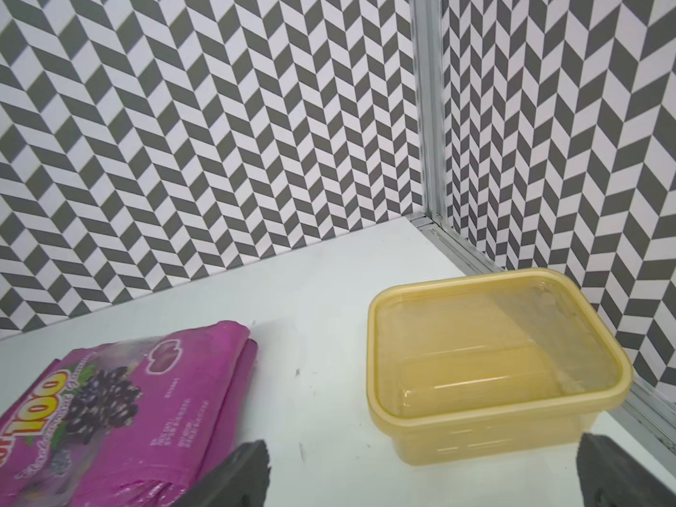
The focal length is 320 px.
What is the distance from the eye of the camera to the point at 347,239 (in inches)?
20.62

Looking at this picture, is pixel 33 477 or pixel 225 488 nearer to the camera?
pixel 225 488

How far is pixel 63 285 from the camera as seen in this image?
18.98 inches

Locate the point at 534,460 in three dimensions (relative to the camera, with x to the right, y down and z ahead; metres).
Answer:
(0.137, 0.134, 0.198)

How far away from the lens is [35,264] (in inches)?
18.34

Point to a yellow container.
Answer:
(488, 345)

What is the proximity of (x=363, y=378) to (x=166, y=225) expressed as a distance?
0.348 meters

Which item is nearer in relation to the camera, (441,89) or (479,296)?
(479,296)

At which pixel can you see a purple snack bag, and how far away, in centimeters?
(92, 405), 26.2 centimeters

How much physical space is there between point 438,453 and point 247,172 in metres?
0.406

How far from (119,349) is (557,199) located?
1.442 ft

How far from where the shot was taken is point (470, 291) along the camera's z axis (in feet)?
0.851

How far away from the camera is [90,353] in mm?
309

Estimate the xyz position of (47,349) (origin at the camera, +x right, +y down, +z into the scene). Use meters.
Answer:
(-0.333, 0.107, 0.436)

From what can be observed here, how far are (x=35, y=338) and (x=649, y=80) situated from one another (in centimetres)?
68.5

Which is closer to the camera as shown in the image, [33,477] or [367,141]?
[33,477]

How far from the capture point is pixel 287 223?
0.523 m

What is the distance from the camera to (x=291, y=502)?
0.220 meters

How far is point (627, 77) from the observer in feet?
0.725
